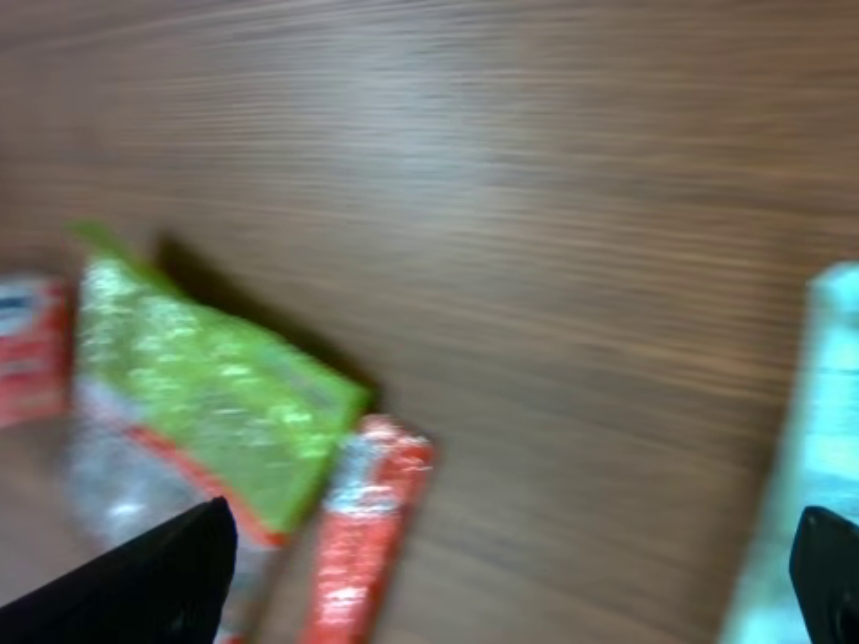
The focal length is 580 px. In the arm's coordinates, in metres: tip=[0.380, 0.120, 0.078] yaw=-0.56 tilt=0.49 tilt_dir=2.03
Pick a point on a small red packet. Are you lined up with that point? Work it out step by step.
Small red packet: at (8, 321)
Spot straight below the gripper: (636, 389)
Error right in the image ≈ -0.299 m
Error up in the image ≈ 0.000 m
Image right, in the arm's axes = (cos(yaw), sin(yaw)) = (cos(-0.56), sin(-0.56)) = (0.847, -0.531)
Image up, in the arm's axes = (-sin(yaw), cos(yaw)) = (0.531, 0.847)
Move = error right · image right + error up · image up = -0.299 · (0.847, -0.531) + 0.000 · (0.531, 0.847) = (-0.253, 0.159) m
New position = tip + move = (0.380, 0.120) + (-0.253, 0.159) = (0.127, 0.279) m
Distance to move = √((-0.253)² + 0.159²) = 0.299 m
Lined up (within 0.02 m)? 0.299 ≥ 0.02, so no
